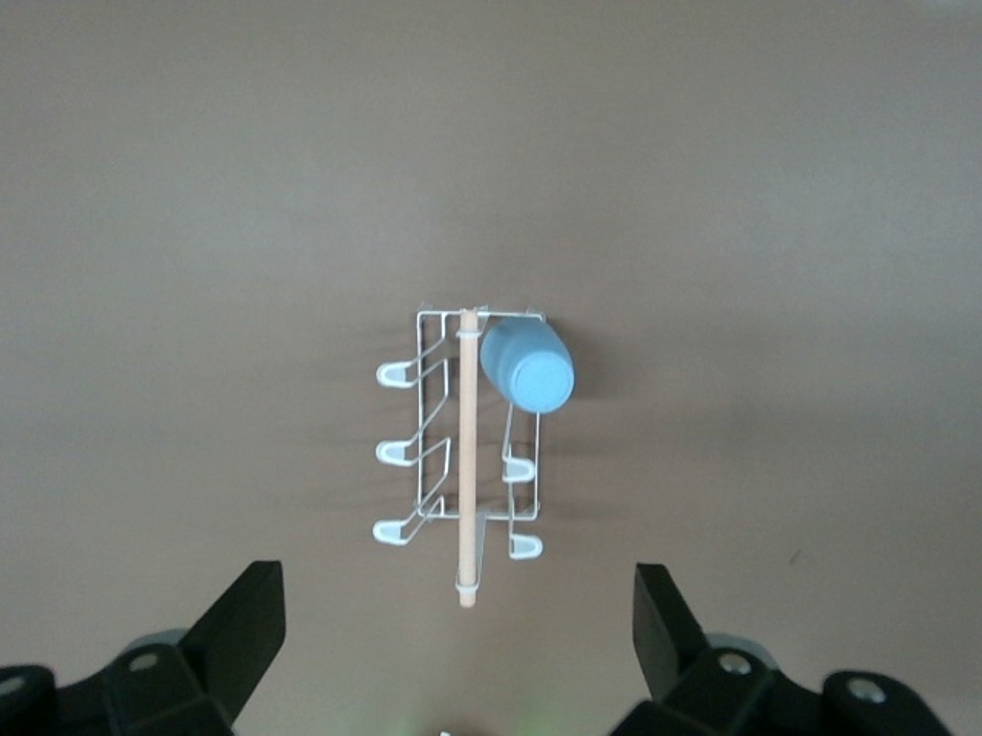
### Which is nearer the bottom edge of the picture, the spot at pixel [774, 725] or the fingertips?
the spot at pixel [774, 725]

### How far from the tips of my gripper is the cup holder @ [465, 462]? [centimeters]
around 31.8 cm

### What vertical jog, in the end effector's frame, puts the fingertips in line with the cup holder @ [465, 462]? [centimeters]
3.7 cm down

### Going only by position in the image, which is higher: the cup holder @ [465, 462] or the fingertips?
the cup holder @ [465, 462]

